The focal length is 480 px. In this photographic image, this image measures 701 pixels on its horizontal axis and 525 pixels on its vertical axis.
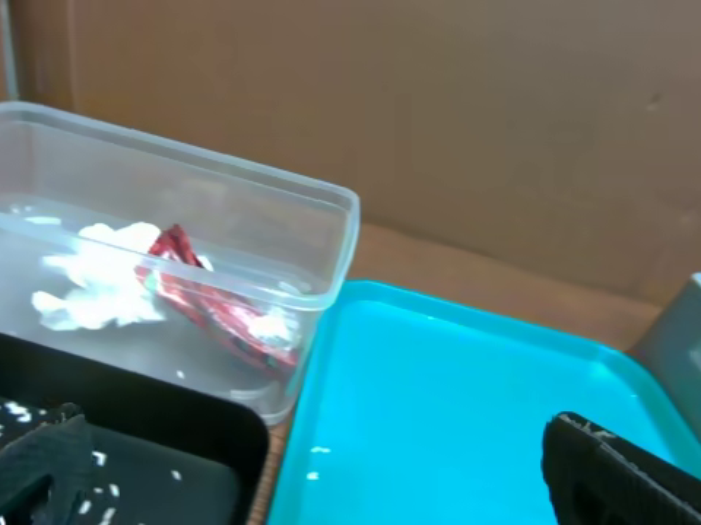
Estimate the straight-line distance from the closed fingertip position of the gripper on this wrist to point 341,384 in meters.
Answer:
0.260

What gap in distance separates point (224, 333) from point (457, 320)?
0.258m

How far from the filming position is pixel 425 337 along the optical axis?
42.8 centimetres

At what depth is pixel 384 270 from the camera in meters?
0.525

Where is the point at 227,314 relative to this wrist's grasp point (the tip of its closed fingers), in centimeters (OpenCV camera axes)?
(-6.1, -0.5, 16.4)

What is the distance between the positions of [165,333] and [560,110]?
479mm

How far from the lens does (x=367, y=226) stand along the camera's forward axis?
2.024 feet

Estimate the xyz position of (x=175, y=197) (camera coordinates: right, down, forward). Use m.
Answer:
(-0.159, -0.059, 0.423)

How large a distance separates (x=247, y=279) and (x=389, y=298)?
0.442ft

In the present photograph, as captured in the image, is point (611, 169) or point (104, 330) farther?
point (611, 169)

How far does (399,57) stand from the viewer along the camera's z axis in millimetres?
539

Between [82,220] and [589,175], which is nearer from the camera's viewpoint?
[82,220]

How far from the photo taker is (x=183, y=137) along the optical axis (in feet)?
2.056

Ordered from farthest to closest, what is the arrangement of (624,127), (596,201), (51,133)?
(596,201) > (624,127) > (51,133)

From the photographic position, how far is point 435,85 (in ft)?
1.792

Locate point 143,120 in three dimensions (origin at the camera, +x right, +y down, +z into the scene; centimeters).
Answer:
(-28.0, -19.3, 62.3)

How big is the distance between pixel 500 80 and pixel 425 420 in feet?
1.264

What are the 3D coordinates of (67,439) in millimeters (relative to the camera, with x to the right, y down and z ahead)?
(-52, 33, 83)

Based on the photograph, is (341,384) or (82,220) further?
(82,220)

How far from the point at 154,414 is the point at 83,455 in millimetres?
183

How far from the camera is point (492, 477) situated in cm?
31.1

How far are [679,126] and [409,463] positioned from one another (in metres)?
0.476

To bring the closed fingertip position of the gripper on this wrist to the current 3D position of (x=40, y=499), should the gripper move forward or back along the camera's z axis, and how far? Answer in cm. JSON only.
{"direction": "back", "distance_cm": 1.8}

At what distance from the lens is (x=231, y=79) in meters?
0.580

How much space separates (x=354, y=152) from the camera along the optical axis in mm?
598

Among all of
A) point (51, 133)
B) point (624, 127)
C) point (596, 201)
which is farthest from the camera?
point (596, 201)

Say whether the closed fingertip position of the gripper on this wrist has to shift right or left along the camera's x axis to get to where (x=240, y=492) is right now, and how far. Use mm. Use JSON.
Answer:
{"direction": "left", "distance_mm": 53}
